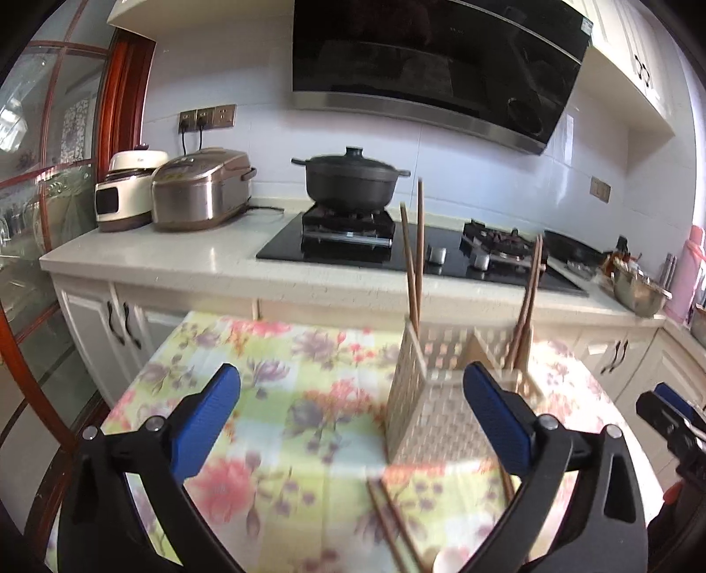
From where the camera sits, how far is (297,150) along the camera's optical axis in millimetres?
852

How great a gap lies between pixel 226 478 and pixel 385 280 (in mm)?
368

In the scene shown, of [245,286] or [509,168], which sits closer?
[245,286]

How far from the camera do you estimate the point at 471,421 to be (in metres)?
0.205

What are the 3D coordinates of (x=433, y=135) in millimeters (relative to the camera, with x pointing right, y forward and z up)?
(288, 819, 546)

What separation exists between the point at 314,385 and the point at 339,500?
16.5cm

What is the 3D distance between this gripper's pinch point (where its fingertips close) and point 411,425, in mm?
117

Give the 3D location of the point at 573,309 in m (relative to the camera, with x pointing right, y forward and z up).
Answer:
(0.470, 0.434, -0.041)

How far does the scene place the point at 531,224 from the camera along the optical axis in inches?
37.22

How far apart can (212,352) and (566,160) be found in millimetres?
1393

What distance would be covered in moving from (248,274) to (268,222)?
1.173ft

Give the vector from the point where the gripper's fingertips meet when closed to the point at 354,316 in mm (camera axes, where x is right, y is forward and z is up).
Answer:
(4, 327, -10)

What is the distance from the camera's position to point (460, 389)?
0.601 feet

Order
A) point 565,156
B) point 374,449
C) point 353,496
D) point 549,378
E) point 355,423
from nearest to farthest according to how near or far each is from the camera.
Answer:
point 353,496 → point 374,449 → point 355,423 → point 549,378 → point 565,156

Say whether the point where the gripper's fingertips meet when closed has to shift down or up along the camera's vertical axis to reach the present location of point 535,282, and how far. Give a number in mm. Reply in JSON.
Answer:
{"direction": "up", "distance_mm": 43}

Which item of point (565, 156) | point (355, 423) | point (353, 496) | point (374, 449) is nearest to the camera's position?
point (353, 496)

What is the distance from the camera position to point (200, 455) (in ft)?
0.222

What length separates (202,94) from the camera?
726mm

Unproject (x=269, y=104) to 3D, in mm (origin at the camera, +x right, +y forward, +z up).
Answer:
(-290, 769, 658)

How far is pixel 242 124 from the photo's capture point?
798mm

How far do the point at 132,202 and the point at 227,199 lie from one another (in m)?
0.329

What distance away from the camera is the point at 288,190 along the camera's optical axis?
917mm

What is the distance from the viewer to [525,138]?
2.305 ft

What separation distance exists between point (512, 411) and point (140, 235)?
83.6cm

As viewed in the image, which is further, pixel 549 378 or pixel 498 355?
pixel 549 378

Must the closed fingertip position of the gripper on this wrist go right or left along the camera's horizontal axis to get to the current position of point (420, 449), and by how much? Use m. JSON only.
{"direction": "right", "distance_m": 0.067}

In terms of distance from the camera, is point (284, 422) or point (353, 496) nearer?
point (353, 496)
